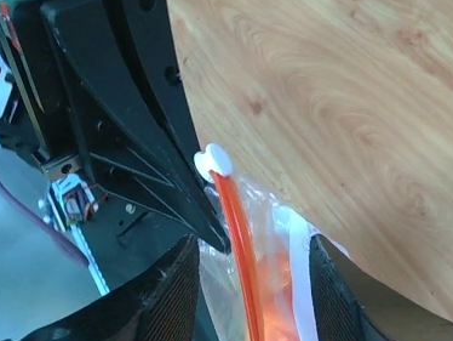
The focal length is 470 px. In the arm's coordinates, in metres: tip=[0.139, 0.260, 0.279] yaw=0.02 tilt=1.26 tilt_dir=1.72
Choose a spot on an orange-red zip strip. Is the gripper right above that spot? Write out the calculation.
Orange-red zip strip: pixel (240, 244)
Going straight down, the gripper lands at: (388, 316)
Error right in the image ≈ -0.023 m
Error up in the image ≈ 0.011 m
Image right, in the arm's axes = (cos(yaw), sin(yaw)) = (cos(0.02), sin(0.02)) = (1.000, 0.020)
Image up, in the arm's axes = (-sin(yaw), cos(yaw)) = (-0.020, 1.000)
Move = error right × image right + error up × image up = -0.023 × (1.000, 0.020) + 0.011 × (-0.020, 1.000) = (-0.023, 0.011) m
Goal = tip + move = (0.139, 0.260) + (-0.023, 0.011) = (0.116, 0.271) m
Length of the move = √((-0.023)² + 0.011²) = 0.025 m
Lined up (within 0.02 m)? 0.025 ≥ 0.02, so no
